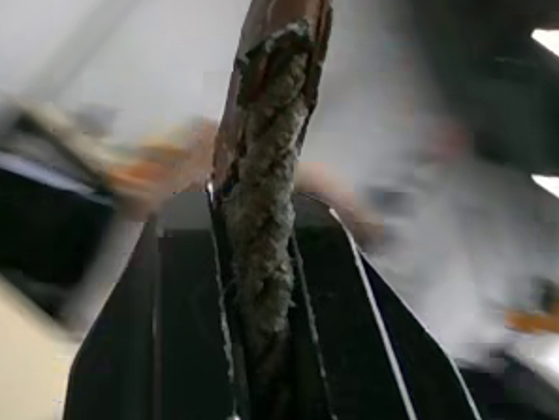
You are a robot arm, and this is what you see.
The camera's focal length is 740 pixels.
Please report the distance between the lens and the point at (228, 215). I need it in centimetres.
That's 7.2 centimetres.
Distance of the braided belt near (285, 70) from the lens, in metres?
0.066 metres from the camera.
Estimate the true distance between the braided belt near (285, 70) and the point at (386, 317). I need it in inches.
It's about 0.9 inches.
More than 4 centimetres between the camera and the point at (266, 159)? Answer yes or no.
yes
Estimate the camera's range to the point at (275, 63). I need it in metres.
Depth: 0.066 metres.
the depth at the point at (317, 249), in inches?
Somewhere near 2.8 inches.
